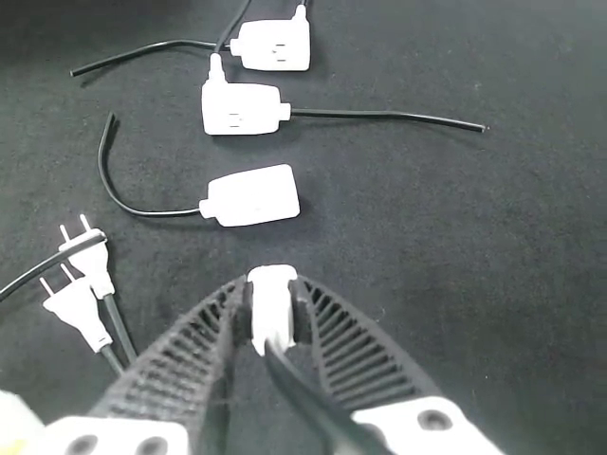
Question: In pixel coordinates with the origin at the top-left and y increasing downward, which has the smaller y value: the corded plug at 234,108 or the white corded block at 272,310?
Answer: The corded plug

Question: If the only one of the corded plug at 234,108 and the white corded block at 272,310 left unmoved is the one nearest the lens, is the corded plug at 234,108 left unmoved?
Answer: No

Question: Consider two claims. First: the smooth white plug at 256,196 is farther from the lens than the white corded block at 272,310. Second: the white corded block at 272,310 is farther from the lens than the smooth white plug at 256,196. Which one is wrong, the first claim or the second claim?
Answer: The second claim

